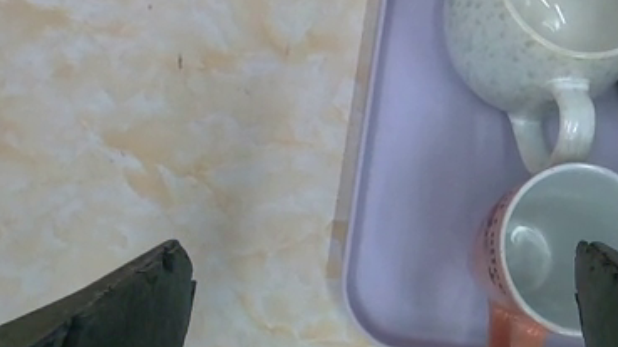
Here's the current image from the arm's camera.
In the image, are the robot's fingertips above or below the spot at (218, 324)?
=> above
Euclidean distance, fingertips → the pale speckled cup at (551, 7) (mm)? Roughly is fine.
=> 254
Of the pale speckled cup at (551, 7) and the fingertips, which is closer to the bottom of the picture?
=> the fingertips
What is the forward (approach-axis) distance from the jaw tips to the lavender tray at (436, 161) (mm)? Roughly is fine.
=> 149
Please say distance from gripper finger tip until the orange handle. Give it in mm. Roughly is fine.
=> 140
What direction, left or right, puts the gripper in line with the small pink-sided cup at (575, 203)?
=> right
